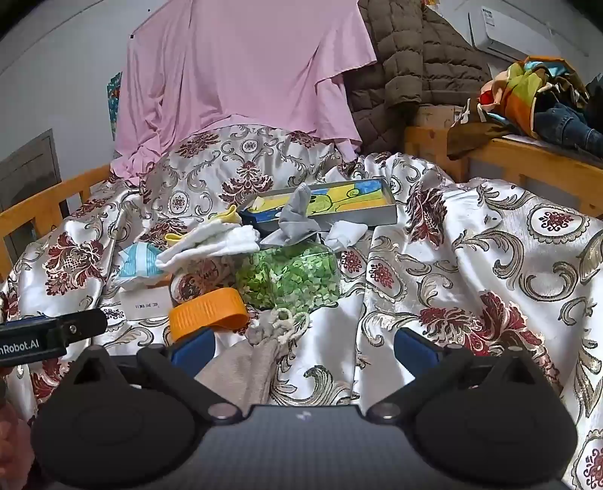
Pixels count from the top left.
I'd like to know the distance between the ribbed orange lid near (207, 311) and the spot at (309, 323). about 121 mm
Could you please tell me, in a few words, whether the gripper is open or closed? It is open
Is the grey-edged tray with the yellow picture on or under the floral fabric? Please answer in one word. On
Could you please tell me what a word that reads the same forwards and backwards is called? A word that reads the same forwards and backwards is called a palindrome.
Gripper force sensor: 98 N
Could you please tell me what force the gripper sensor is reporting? The gripper force sensor is reporting 98 N.
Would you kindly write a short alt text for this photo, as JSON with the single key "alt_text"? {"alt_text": "A gripper with blue pads in front of assorted items on a patterned cloth, with a pink cloth hanging behind."}
